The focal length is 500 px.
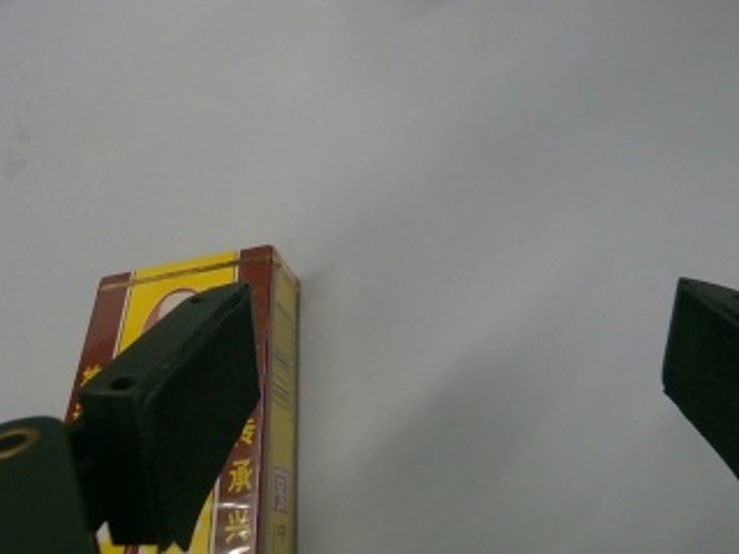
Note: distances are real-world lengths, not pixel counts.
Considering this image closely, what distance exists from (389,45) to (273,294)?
14.1cm

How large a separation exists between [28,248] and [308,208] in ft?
0.401

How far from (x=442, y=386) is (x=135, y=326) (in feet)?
0.304

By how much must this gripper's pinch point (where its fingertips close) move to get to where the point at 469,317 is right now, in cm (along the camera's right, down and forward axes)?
(1.2, 0.6, 4.2)

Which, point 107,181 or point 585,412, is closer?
point 585,412

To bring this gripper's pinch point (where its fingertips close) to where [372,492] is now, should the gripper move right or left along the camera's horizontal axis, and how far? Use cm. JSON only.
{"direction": "left", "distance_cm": 1.8}

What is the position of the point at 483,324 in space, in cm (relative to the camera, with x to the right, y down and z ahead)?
(3.5, 1.4, 15.1)

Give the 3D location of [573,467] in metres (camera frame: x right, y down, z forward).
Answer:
(0.053, 0.049, 0.125)

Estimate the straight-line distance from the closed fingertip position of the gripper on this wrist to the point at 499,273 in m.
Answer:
0.052

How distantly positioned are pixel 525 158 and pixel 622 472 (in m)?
0.109

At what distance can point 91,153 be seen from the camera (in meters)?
0.240

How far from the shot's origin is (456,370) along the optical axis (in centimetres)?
14.6

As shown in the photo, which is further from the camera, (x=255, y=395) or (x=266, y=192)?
(x=266, y=192)

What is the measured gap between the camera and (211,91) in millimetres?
242

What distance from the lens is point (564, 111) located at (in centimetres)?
18.4

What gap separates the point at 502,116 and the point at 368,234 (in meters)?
0.071

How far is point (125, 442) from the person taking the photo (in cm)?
6.3

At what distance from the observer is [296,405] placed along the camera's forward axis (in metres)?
0.151

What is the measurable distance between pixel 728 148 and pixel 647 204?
0.036 meters

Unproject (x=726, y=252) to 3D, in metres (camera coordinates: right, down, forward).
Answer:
(0.108, -0.007, 0.142)

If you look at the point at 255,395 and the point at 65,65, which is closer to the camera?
the point at 255,395

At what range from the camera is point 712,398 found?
0.077m

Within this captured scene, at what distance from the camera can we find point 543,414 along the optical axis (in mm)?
134

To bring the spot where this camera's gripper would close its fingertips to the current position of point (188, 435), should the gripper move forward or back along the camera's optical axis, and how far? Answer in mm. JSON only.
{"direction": "back", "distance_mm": 39}

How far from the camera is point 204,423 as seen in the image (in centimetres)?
7.7

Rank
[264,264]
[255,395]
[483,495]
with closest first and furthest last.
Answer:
1. [255,395]
2. [483,495]
3. [264,264]

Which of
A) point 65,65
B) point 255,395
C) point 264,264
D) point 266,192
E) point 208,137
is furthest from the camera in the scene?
point 65,65
